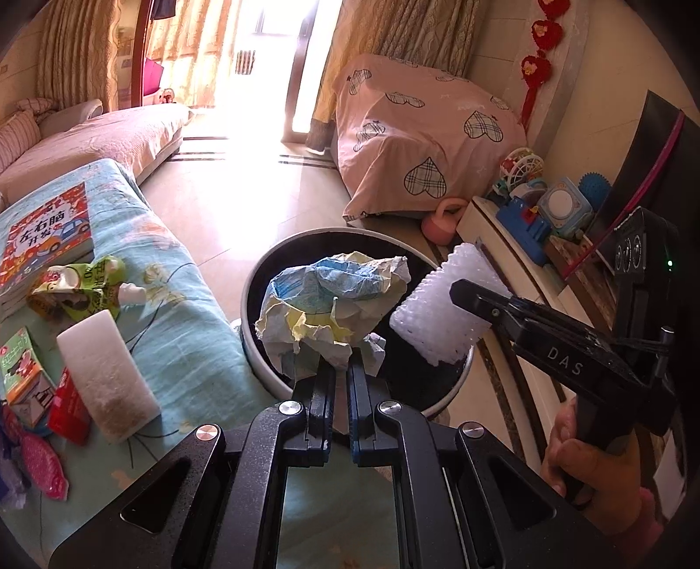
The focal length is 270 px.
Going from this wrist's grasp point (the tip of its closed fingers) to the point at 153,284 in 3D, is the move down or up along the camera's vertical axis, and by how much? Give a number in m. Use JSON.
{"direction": "up", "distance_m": 0.038}

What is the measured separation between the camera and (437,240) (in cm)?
123.0

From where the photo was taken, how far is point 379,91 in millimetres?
1085

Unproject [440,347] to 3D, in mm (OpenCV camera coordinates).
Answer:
(70, 40, 172)

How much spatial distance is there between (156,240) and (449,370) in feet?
1.04

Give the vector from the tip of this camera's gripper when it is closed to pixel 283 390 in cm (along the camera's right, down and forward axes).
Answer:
(-3.2, 2.7, 2.5)

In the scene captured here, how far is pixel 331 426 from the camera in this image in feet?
0.25

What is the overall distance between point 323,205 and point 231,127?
1.57m

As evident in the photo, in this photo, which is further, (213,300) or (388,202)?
(388,202)

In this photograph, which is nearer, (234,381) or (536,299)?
(234,381)

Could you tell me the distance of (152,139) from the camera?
992mm

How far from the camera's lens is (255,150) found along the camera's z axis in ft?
5.56

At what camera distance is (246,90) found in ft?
7.73

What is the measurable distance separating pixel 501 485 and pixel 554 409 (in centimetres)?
89.8

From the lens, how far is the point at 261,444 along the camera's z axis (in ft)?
0.20

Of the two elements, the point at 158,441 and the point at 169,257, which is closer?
the point at 158,441

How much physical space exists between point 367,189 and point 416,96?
65.0 cm

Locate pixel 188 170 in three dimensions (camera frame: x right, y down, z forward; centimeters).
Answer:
(-89.8, -71.6, 135.0)

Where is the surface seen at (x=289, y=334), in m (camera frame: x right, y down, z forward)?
(-0.018, 0.017, 0.101)

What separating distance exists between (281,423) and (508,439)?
2.930 ft

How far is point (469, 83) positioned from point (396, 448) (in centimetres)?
175.5

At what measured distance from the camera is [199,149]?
1578 mm

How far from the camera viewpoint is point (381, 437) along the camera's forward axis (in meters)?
0.07

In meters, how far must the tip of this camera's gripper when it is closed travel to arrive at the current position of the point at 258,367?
0.07

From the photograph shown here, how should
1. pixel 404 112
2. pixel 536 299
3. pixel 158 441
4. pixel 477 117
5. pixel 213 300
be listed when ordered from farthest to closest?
pixel 404 112 > pixel 477 117 > pixel 536 299 > pixel 213 300 > pixel 158 441

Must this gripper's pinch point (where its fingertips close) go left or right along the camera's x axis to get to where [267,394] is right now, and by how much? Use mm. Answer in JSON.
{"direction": "left", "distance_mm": 46}

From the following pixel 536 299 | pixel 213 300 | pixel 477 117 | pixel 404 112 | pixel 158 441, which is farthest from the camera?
pixel 404 112
